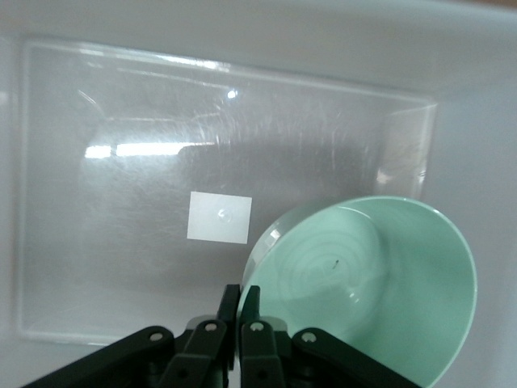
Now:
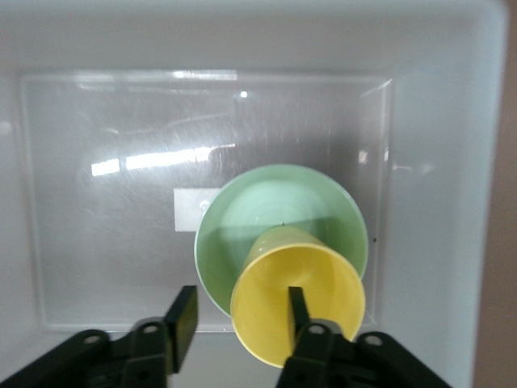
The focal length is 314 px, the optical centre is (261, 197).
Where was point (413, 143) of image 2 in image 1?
[459, 172]
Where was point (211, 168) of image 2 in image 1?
[233, 173]
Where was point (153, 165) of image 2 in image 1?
[170, 162]
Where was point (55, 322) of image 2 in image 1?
[33, 329]
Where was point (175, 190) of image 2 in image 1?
[193, 193]
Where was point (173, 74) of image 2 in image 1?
[206, 63]
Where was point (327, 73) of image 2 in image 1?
[373, 85]
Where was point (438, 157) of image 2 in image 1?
[495, 192]
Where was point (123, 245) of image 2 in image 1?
[125, 248]
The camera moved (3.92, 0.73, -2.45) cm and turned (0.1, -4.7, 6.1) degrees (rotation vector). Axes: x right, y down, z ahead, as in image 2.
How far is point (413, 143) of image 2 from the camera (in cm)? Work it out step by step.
In image 1: (459, 172)
Lens distortion: small
Without the rotation = (459, 172) rotated by (-0.1, 4.7, -6.1) degrees = (493, 148)
Shift in x = 493 − 413 = 80 px
Pixels from centre = 493 − 261 = 232 px
Depth = (focal length × move right − pixels from centre × move ahead) / shift = (314 × 3.92 − 232 × (-2.45)) / 80 = (1230.88 − (-568.4)) / 80 = 1799.28 / 80 = 22.5 cm
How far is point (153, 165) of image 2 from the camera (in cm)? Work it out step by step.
In image 1: (170, 162)
Lens distortion: small
Without the rotation = (170, 162) rotated by (-0.1, 4.7, -6.1) degrees = (194, 172)
Shift in x = 194 − 153 = 41 px
Pixels from centre = 194 − 261 = -67 px
Depth = (focal length × move right − pixels from centre × move ahead) / shift = (314 × 3.92 − (-67) × (-2.45)) / 41 = (1230.88 − 164.15) / 41 = 1066.73 / 41 = 26.0 cm
